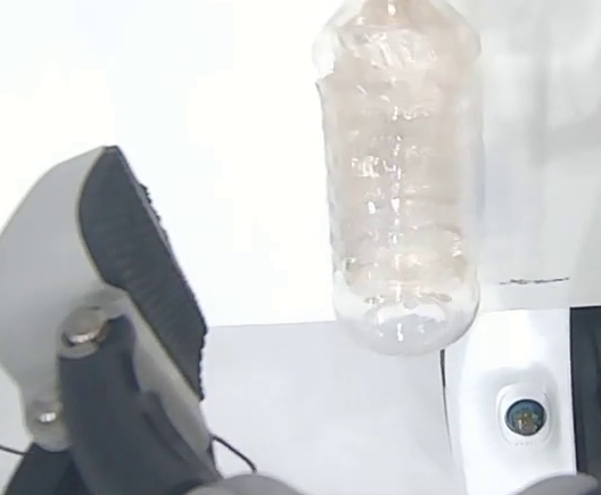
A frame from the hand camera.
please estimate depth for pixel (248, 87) Maybe 10.2in.
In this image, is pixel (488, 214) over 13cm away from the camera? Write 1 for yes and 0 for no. 1
